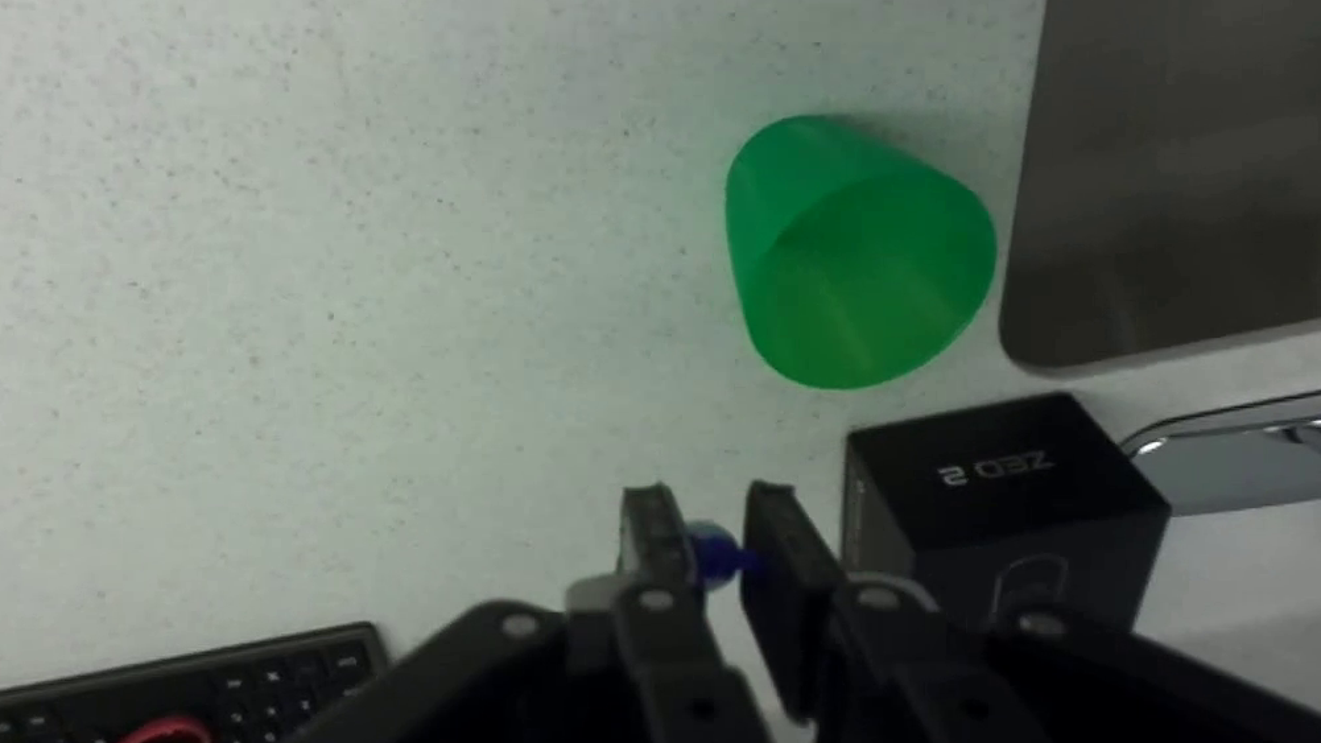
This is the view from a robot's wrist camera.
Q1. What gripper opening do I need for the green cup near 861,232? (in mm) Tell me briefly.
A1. The green cup near 861,232 is roughly 87 millimeters across.

